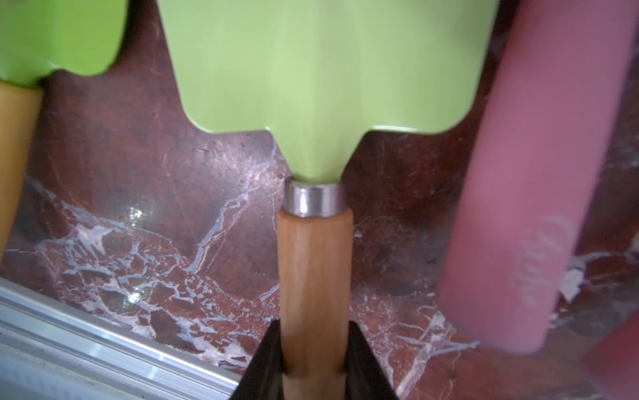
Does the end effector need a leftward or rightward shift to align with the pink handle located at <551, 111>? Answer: right
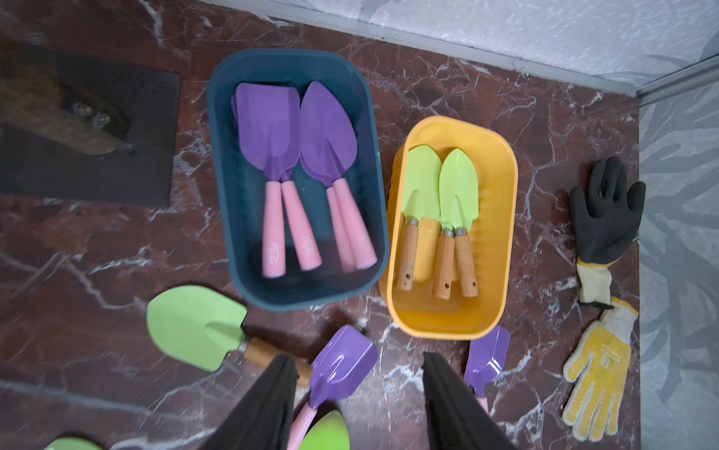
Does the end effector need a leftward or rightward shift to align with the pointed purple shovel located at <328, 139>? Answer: left
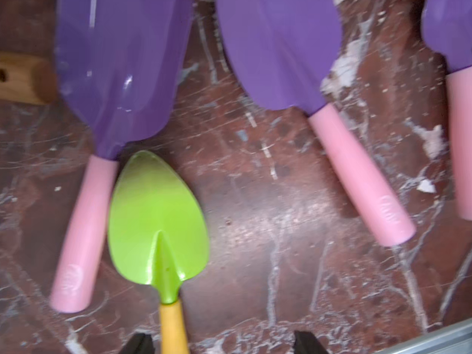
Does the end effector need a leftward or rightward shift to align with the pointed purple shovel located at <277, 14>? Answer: right
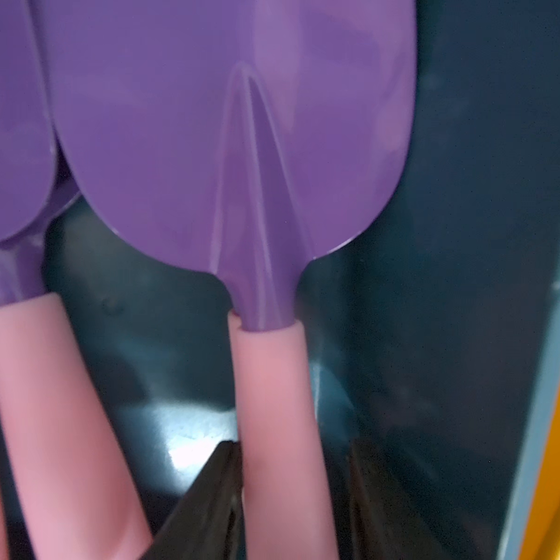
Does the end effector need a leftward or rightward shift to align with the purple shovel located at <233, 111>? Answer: left
